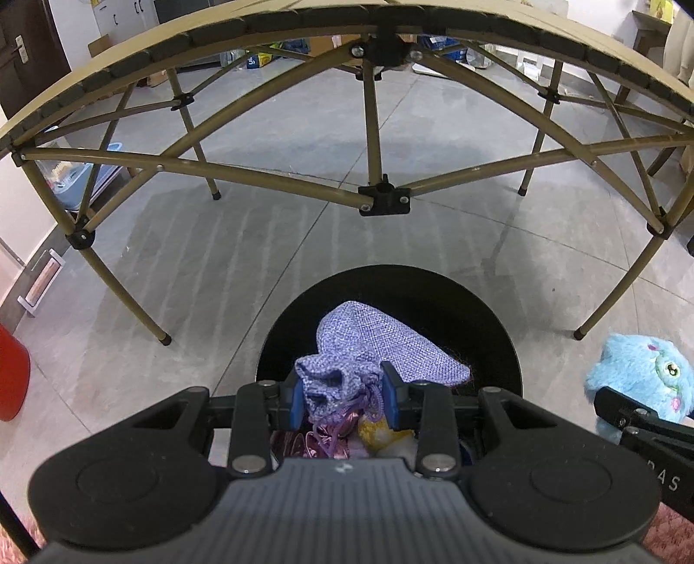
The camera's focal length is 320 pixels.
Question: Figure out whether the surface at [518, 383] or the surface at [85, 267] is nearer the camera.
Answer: surface at [518, 383]

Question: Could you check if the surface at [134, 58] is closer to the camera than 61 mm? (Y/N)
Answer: N

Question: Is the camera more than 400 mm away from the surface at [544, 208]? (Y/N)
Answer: Y

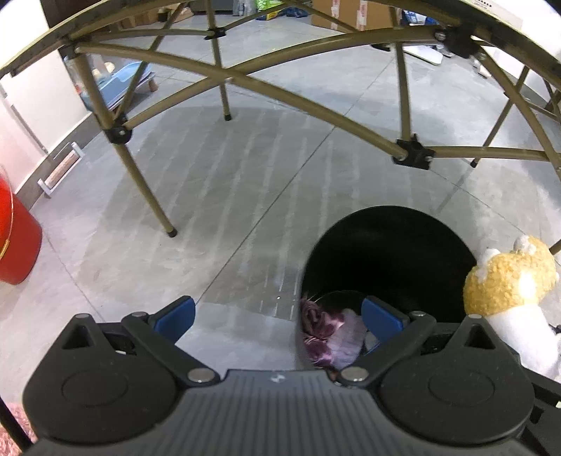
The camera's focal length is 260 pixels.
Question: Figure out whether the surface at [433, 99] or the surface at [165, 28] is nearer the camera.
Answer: surface at [165, 28]

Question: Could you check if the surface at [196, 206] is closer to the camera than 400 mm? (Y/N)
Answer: N

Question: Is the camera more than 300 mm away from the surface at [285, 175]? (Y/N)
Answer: Y

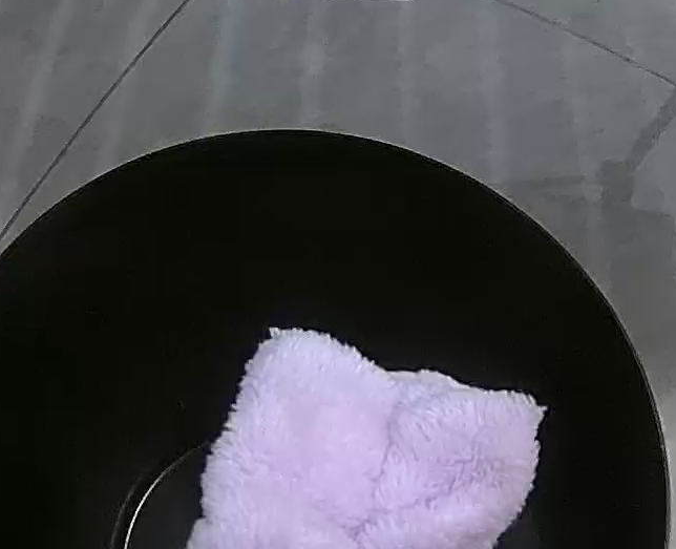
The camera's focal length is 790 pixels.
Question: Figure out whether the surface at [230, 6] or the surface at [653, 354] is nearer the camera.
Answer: surface at [653, 354]

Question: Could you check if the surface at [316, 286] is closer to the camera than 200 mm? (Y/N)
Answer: N

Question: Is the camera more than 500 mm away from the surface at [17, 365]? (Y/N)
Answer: N

